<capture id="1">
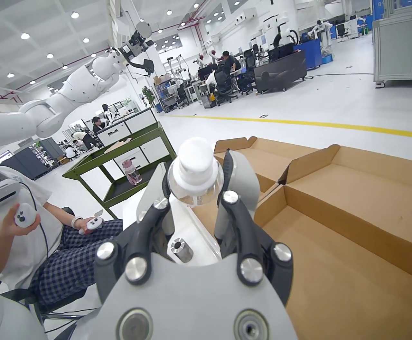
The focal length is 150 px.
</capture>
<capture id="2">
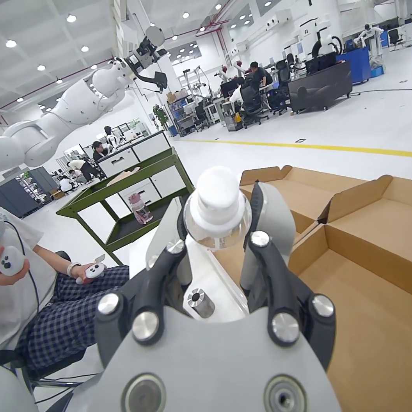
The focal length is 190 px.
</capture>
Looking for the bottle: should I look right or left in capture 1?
left

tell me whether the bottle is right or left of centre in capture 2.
left

